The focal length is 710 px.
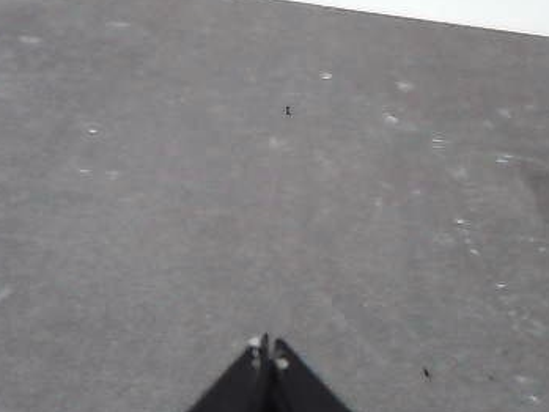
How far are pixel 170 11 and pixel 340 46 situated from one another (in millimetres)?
161

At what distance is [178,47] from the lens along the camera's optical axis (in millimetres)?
590

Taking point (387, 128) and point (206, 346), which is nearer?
point (206, 346)

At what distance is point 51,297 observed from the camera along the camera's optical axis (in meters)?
0.310

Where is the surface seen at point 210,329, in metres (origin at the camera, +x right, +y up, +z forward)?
(-0.028, -0.053, 0.306)

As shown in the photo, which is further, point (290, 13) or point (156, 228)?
point (290, 13)

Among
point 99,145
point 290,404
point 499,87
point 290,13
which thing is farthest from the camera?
point 290,13

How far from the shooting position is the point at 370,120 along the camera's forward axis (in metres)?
0.518

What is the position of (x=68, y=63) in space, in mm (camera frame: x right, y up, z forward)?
(-153, 106, 532)

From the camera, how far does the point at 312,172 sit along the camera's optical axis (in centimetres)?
44.0

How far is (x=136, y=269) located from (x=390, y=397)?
0.130 metres

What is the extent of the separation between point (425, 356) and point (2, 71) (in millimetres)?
359

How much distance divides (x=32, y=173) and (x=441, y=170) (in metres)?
0.252

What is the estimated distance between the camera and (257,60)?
58.9 cm

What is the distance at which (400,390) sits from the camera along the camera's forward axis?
11.42 inches

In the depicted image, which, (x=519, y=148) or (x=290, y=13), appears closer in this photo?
(x=519, y=148)

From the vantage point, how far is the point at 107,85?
0.508m

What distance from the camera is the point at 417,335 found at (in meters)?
0.321

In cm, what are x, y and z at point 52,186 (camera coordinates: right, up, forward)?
(-12.0, 1.1, 38.7)

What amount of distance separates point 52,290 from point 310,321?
11.5 cm

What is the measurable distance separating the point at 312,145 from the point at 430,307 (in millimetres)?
164

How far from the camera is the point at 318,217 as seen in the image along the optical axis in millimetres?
396

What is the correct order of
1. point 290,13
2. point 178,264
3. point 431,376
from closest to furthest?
point 431,376 < point 178,264 < point 290,13
